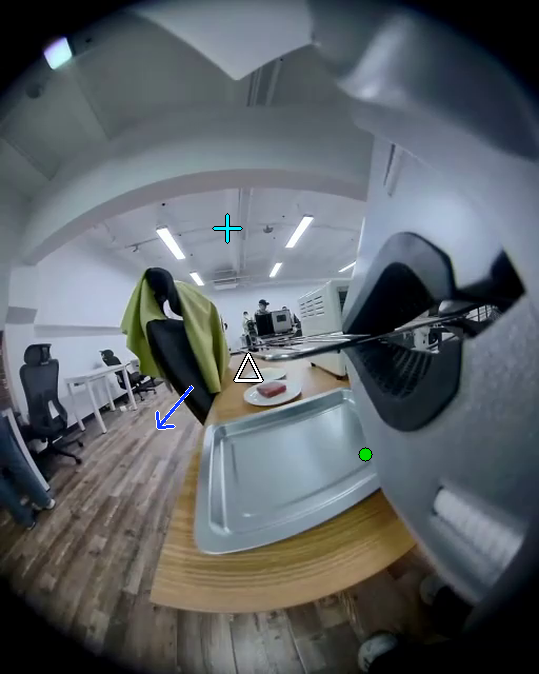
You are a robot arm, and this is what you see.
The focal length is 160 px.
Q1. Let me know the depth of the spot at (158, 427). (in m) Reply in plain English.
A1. Along the camera's viewing axis, the spot at (158, 427) is 1.52 m out.

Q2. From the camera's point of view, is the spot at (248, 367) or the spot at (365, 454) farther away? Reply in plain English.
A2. Given the spot at (365, 454) and the spot at (248, 367), the farther one from the lens is the spot at (248, 367).

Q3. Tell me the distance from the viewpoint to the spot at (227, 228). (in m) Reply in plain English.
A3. The camera is separated from the spot at (227, 228) by 3.14 m.

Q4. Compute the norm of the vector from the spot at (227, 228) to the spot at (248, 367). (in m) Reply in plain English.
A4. The vector from the spot at (227, 228) to the spot at (248, 367) has a length of 3.67 m.

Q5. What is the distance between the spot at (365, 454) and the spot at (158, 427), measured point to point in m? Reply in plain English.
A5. Going straight from the spot at (365, 454) to the spot at (158, 427) covers 2.16 m.

